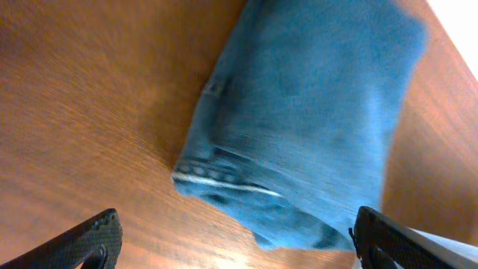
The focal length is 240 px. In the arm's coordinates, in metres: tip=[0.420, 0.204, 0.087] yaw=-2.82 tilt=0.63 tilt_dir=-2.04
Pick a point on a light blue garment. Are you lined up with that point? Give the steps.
Light blue garment: at (282, 159)
Going straight down, the gripper lands at: (191, 186)
Error right in the picture ≈ 0.046 m
Error up in the picture ≈ 0.017 m
Picture right, in the arm's axes = (cos(yaw), sin(yaw)) = (cos(-2.82), sin(-2.82)) = (-0.949, -0.316)
Picture up, in the arm's axes = (-sin(yaw), cos(yaw)) = (0.316, -0.949)
Move = error right × picture right + error up × picture up = 0.046 × (-0.949, -0.316) + 0.017 × (0.316, -0.949) = (-0.038, -0.031) m
Goal = tip + move = (0.420, 0.204) + (-0.038, -0.031) = (0.382, 0.173) m
Distance to move = √((-0.038)² + (-0.031)²) = 0.049 m
Lined up (within 0.02 m)? 0.049 ≥ 0.02, so no
